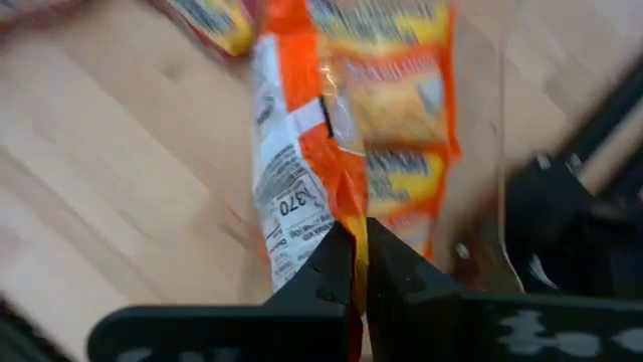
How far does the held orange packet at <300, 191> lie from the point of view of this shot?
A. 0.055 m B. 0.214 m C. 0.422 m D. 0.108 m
D
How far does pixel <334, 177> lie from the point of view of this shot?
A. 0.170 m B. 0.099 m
B
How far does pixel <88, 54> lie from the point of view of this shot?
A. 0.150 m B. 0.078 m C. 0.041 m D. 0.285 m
D
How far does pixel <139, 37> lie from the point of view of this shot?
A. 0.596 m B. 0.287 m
B
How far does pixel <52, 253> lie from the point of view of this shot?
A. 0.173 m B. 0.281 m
B
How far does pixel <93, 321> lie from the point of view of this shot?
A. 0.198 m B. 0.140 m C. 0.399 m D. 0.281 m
D
